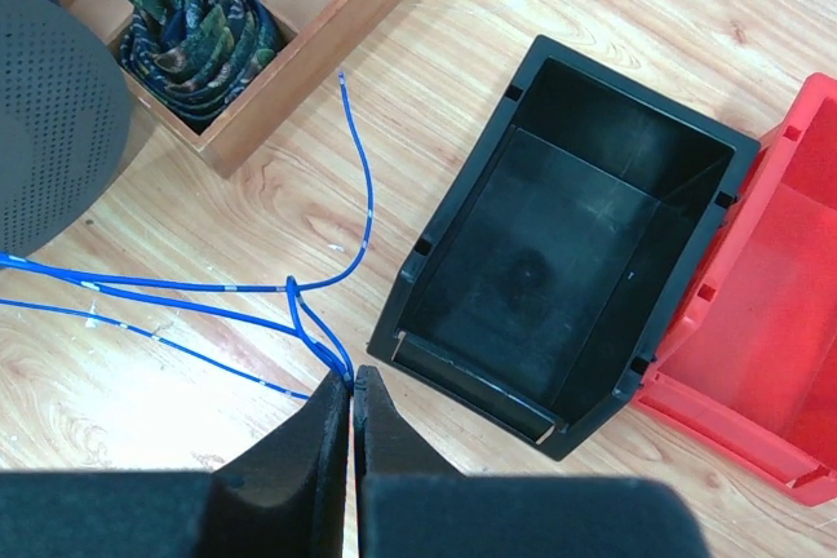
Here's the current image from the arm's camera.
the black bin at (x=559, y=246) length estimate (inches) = 7.2
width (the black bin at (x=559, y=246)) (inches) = 4.5
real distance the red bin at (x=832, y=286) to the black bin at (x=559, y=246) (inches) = 6.4
